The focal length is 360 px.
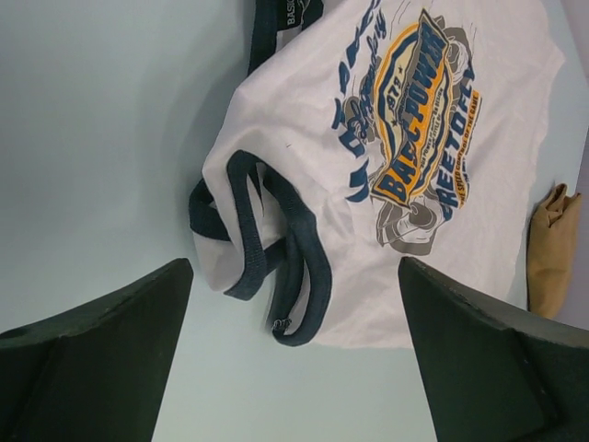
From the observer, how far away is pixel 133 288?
10.7 cm

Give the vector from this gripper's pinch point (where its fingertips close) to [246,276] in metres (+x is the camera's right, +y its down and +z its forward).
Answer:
(-0.024, 0.009, 0.034)

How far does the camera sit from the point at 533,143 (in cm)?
54.7

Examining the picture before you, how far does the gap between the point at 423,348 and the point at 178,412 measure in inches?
6.36

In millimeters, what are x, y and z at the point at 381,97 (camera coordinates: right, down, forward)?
(69, -104, 294)

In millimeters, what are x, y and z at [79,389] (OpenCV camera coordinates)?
(-45, 34, 74)

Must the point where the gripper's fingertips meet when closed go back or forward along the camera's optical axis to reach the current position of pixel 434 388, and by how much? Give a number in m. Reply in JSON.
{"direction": "back", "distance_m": 0.037}

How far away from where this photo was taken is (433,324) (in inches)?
4.42

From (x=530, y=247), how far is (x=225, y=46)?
0.587 meters

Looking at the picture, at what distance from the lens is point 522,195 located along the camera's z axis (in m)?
0.543

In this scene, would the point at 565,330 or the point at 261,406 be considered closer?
the point at 565,330

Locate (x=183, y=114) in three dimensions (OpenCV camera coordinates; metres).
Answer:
(-0.061, -0.058, 0.191)

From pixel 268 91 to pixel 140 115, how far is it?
0.067m

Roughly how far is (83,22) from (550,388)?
0.205 meters

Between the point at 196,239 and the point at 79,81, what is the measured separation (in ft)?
0.297

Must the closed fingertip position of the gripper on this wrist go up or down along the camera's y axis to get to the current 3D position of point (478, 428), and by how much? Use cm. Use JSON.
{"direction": "down", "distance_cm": 3.2}

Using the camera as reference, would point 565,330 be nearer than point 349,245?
Yes

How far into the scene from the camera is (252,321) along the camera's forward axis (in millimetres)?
240

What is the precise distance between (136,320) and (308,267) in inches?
5.55

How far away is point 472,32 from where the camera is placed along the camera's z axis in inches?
15.18

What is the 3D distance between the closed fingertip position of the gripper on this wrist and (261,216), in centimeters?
6.5

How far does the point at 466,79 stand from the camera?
0.388 m

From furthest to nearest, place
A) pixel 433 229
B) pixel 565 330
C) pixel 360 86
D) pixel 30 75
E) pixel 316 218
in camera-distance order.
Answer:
pixel 433 229 → pixel 360 86 → pixel 316 218 → pixel 30 75 → pixel 565 330

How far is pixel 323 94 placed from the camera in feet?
0.734

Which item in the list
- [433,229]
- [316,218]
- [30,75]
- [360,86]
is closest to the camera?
[30,75]

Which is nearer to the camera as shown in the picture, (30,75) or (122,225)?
(30,75)

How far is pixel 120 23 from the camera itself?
0.546 feet
